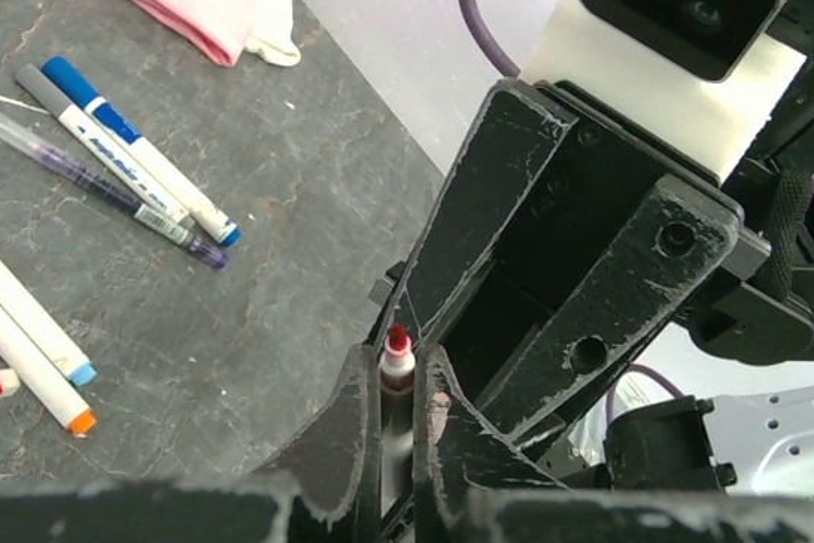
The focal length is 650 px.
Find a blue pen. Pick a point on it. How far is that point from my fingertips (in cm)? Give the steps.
Where the fingertips would meet: pixel (401, 360), depth ~ 14.9 cm
Blue pen: pixel (63, 75), depth ~ 36.0 cm
Ahead = object depth - fingertip depth = 36.0 - 14.9 = 21.1 cm
Right of the fingertips ~ -19.3 cm
Down from the fingertips ~ -13.3 cm
Total distance = sqrt(ahead**2 + right**2 + down**2) = sqrt(21.1**2 + (-19.3)**2 + (-13.3)**2) = 31.5 cm
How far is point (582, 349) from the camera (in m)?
0.158
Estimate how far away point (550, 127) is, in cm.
15.0
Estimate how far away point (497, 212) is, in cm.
15.7
